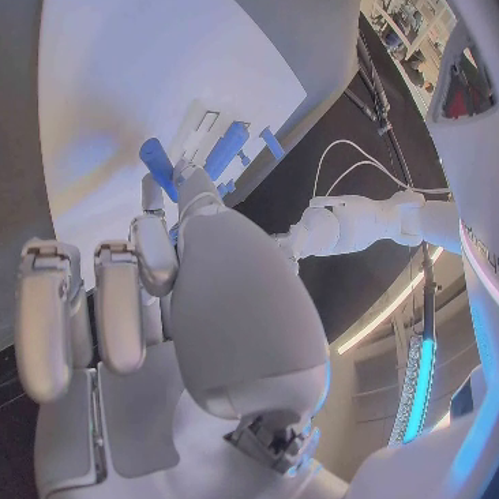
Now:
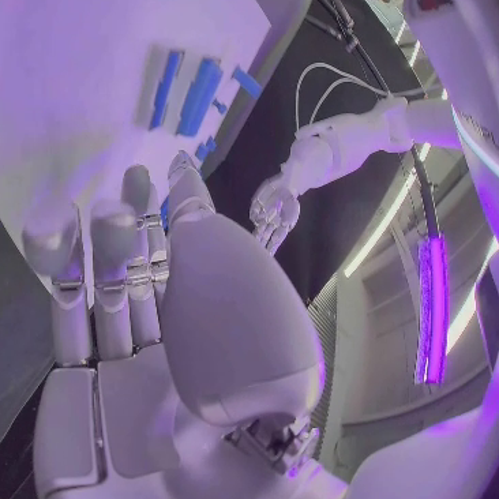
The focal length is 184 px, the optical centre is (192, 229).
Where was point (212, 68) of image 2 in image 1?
[240, 130]
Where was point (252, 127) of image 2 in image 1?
[273, 183]
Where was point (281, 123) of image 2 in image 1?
[301, 187]
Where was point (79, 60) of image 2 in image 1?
[138, 100]
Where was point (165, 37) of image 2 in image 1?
[206, 96]
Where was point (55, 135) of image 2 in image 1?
[106, 147]
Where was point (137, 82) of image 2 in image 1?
[176, 125]
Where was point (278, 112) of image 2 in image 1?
[300, 176]
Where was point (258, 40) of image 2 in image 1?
[290, 108]
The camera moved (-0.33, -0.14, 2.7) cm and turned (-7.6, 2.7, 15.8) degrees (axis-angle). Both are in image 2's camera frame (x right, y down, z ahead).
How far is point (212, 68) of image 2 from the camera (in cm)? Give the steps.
Same point in image 1: (240, 130)
Lens distortion: too large to triangulate
Depth: about 12.0 cm
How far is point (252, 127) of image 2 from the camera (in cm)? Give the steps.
Same point in image 1: (273, 183)
Lens distortion: too large to triangulate
Depth: about 71.3 cm
